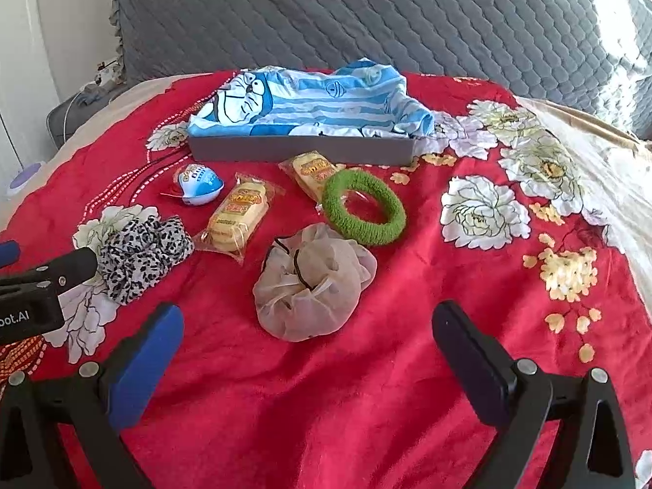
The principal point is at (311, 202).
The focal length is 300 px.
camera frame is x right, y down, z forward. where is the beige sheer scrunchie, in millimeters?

(2, 42, 203)

